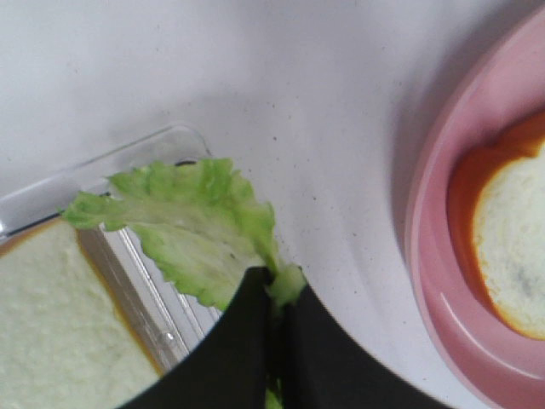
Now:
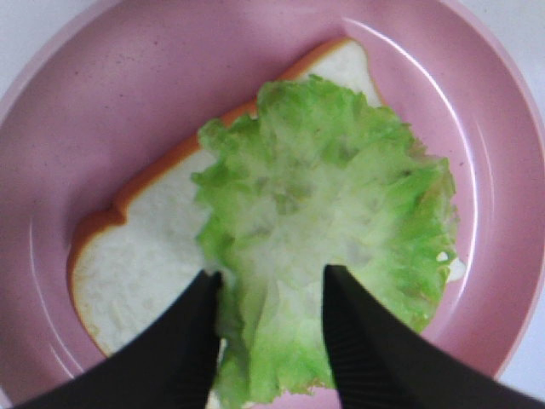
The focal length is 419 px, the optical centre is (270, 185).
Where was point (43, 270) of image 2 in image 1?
[432, 185]
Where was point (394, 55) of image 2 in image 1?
out of view
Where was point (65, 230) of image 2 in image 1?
[457, 157]
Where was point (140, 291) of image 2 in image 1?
[525, 217]
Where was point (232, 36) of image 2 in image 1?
out of view
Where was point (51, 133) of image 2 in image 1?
[485, 75]
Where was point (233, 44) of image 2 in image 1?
out of view
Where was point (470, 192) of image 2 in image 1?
out of view
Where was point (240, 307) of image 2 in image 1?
out of view
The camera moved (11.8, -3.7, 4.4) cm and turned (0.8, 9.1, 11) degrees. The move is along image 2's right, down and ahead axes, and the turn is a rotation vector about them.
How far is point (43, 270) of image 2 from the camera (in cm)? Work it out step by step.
Match in image 1: (432, 185)
Lens distortion: small
Corrected for the turn = (432, 185) rotated by (-0.8, -9.1, -11) degrees = (357, 167)
Parallax in x = 357 - 43 = 314 px
Pixels from centre = 357 - 270 = 87 px
Depth = (focal length · move right - pixels from centre · move ahead) / parallax = (419 · 11.8 - 87 · 4.4) / 314 = (4944.2 - 382.8) / 314 = 4561.4 / 314 = 14.5 cm
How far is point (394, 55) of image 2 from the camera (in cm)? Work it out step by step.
Match in image 1: out of view, so can't triangulate
Depth ≈ 15.9 cm
